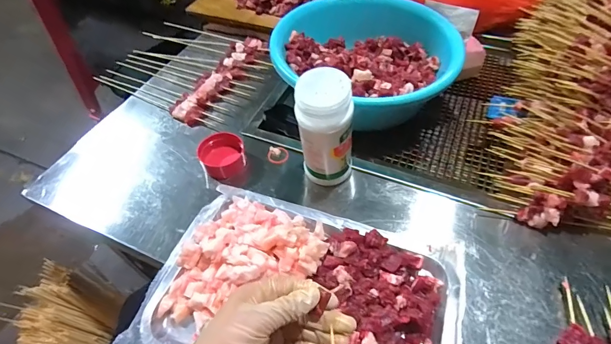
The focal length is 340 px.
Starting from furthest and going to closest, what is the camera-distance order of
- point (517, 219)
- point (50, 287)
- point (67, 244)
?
point (67, 244) → point (50, 287) → point (517, 219)

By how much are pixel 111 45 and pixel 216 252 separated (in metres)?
0.720

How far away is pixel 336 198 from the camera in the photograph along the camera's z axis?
0.468m

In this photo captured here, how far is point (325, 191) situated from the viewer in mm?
478

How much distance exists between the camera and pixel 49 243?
1.031 meters

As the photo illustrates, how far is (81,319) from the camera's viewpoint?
0.703m

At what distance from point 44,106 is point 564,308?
171.5 cm

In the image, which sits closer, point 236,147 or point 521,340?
point 521,340

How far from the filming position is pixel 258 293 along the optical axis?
27.9cm

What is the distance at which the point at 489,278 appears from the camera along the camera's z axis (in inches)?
15.22

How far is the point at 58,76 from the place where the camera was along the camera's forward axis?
1.324 m

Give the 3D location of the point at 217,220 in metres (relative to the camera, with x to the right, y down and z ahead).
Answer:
(-0.110, 0.061, 0.430)

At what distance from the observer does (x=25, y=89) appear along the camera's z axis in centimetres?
133.5

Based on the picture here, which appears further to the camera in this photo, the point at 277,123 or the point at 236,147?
the point at 277,123

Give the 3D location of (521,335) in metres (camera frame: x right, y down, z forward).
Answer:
(0.220, 0.166, 0.350)

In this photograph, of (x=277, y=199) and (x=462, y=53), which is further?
(x=462, y=53)

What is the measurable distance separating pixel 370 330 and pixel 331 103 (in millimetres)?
229

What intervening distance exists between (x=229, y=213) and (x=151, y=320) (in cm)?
14.3

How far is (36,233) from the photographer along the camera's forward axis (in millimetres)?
1013

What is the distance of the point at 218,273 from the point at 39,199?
0.311m

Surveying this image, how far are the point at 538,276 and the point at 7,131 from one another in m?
1.707

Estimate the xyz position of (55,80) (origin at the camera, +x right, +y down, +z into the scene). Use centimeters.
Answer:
(-96.2, -35.3, 132.2)

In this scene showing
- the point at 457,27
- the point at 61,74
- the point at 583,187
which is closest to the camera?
the point at 583,187
